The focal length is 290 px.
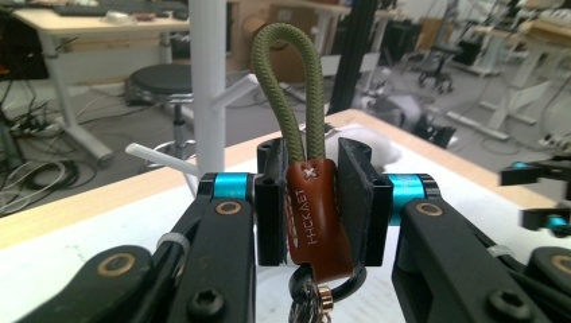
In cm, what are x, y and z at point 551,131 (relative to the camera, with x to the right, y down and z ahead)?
(242.5, -27.8, 264.7)

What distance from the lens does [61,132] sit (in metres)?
1.517

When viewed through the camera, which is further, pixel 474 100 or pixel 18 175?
pixel 474 100

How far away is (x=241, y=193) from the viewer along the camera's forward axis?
0.084m

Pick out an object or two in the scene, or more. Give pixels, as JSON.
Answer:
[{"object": "white post", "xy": [206, 81]}]

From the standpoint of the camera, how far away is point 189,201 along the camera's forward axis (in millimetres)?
374

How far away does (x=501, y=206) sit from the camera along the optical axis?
0.459 meters

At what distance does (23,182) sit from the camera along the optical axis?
1190 millimetres

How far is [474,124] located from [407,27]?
57.30 inches

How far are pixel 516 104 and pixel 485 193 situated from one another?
2.900 metres

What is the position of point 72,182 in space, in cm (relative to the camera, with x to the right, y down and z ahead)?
(-91.0, 8.8, 123.5)

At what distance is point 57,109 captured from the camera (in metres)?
1.628

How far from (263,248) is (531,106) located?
3.764 m

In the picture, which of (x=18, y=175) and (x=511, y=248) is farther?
(x=18, y=175)

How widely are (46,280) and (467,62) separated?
4453mm

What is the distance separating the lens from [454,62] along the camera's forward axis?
3716 mm

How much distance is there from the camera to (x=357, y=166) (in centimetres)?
8.4
